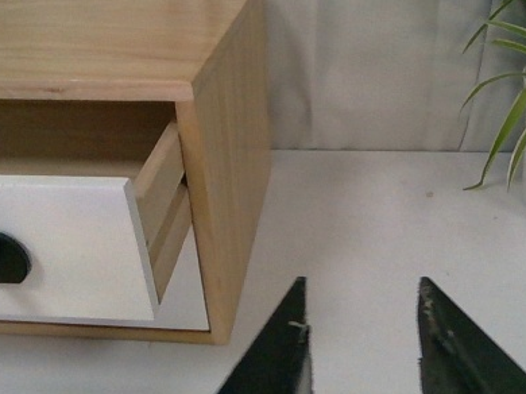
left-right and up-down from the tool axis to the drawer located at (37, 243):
12.9 centimetres to the left, then 7.9 centimetres down
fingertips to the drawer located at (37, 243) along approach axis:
11.3 centimetres
